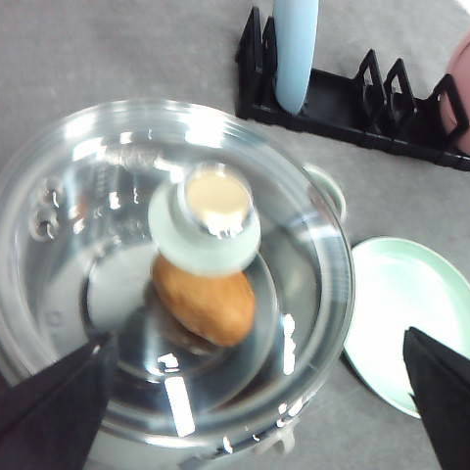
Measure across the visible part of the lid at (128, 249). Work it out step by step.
True size ~ 23.9 cm
Edge pixels: (2, 175), (326, 366)
Apparent size = sqrt((326 - 2)**2 + (366 - 175)**2) = 376 px
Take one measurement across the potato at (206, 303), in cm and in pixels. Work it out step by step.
True size ~ 7.6 cm
Edge pixels: (157, 293), (253, 314)
Apparent size = sqrt((253 - 157)**2 + (314 - 293)**2) = 98 px
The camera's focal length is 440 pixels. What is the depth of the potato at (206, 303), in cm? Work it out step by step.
Distance from the camera = focal length * true size / apparent size = 440 * 7.6 / 98 = 34.1 cm
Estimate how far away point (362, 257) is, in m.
0.522
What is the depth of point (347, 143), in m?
0.632
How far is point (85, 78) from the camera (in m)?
0.527
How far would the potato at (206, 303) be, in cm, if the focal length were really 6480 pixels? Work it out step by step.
Distance from the camera = focal length * true size / apparent size = 6480 * 7.6 / 98 = 502.5 cm
